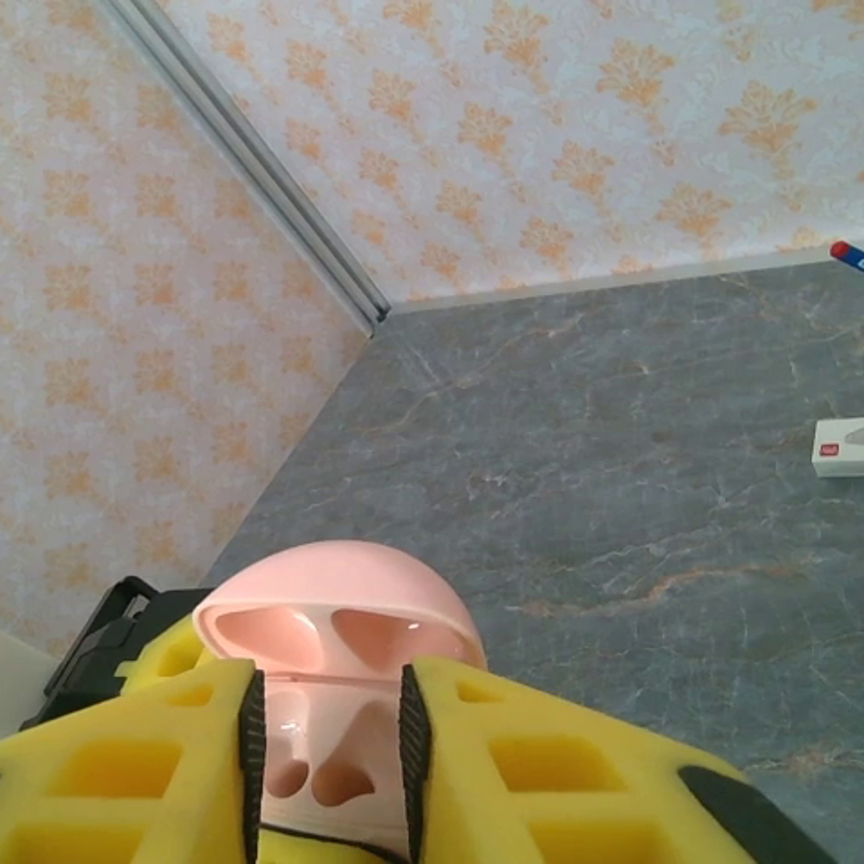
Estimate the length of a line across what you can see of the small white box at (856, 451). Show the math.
Physical span ≈ 3.3 cm
Opposite edges: (856, 418), (856, 476)
Span in pixels = 476 − 418 = 58 px
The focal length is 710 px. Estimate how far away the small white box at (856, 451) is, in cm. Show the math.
Depth = focal length × physical span ÷ span in pixels = 710 × 3.3 ÷ 58 = 40.4 cm
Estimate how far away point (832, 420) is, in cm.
39.2
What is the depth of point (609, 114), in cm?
54.2
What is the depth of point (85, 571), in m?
0.732
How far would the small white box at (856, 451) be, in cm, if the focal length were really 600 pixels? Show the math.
Depth = focal length × physical span ÷ span in pixels = 600 × 3.3 ÷ 58 = 34.1 cm
